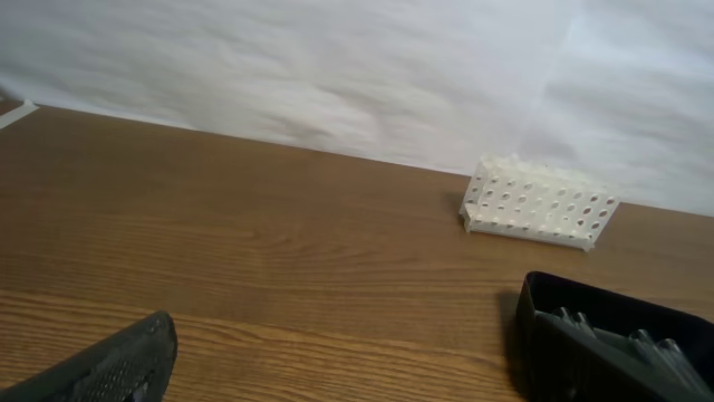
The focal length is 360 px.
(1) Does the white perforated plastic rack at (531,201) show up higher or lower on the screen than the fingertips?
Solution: higher
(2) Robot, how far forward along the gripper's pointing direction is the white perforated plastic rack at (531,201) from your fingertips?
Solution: 35.8 centimeters
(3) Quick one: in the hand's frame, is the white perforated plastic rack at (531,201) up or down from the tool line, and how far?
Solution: 13.3 centimeters down
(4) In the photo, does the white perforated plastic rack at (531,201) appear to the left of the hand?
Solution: no
